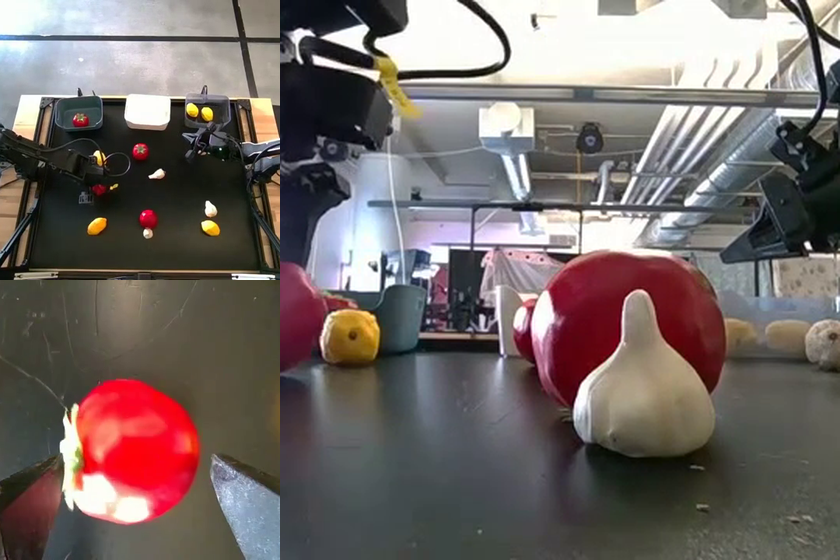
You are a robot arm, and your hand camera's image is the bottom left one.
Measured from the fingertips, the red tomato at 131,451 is 0.9 centimetres away.
